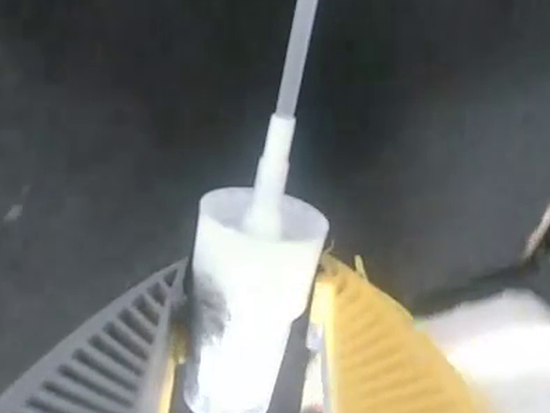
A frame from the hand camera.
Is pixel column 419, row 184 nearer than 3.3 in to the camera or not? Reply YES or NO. NO
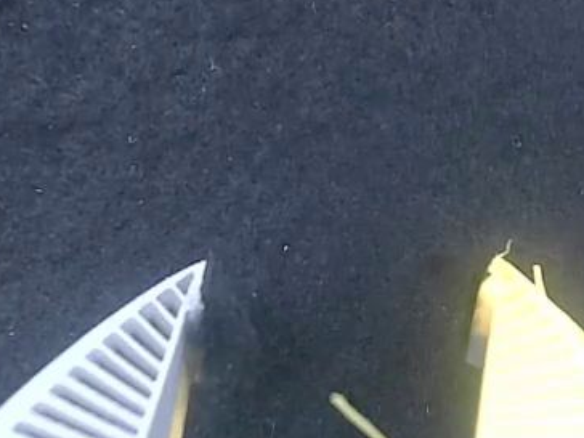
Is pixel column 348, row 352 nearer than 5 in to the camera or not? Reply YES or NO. NO
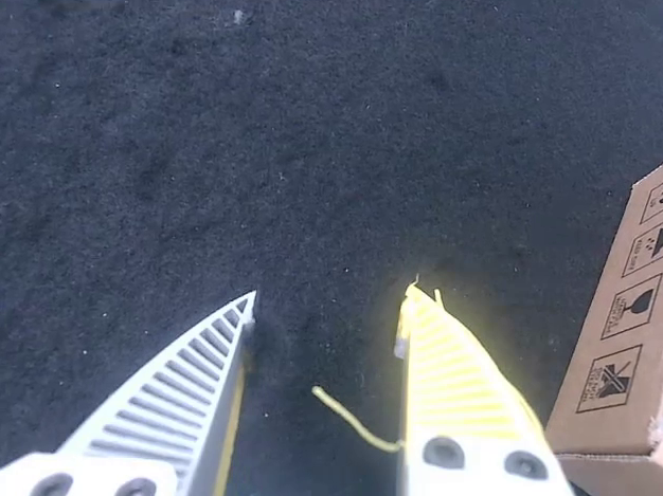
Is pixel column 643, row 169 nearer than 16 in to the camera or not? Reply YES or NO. YES
